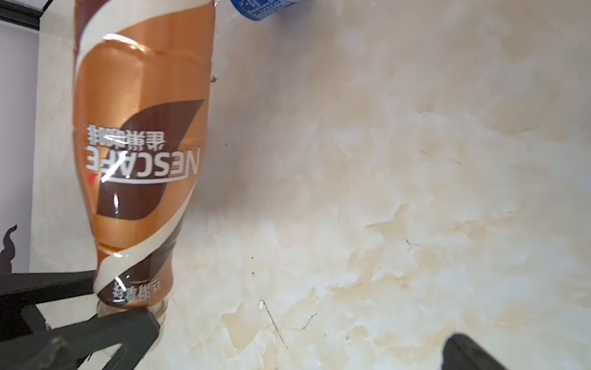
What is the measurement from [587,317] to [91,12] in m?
0.223

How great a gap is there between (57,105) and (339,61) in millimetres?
551

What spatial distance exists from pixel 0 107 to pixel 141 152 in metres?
0.753

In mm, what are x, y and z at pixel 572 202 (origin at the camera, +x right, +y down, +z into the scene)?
(115, 5, 173)

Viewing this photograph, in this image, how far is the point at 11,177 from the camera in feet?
2.238

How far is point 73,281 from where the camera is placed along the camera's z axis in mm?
190

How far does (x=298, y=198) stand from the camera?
26.5cm

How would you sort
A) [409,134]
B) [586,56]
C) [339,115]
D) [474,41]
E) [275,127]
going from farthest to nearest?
[275,127] → [339,115] → [409,134] → [474,41] → [586,56]

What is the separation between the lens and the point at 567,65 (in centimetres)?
17.2

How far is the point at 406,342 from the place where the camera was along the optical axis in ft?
0.717

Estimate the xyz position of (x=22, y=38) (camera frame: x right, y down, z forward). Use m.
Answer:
(-0.569, -0.286, 0.708)

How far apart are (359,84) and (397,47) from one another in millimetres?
30

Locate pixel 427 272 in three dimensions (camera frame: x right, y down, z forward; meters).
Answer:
(0.067, 0.041, 0.211)

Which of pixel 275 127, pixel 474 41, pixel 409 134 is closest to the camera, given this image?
pixel 474 41

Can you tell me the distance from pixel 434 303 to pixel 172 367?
0.256m

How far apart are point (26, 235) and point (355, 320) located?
2.368 ft

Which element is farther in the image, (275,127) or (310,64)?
(275,127)

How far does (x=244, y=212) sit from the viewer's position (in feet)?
0.978

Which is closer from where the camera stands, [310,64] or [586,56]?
[586,56]

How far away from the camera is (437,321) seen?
0.682ft

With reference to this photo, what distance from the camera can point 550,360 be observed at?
180 mm

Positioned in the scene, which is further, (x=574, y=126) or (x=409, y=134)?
(x=409, y=134)

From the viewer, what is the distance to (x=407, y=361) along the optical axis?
0.716 feet
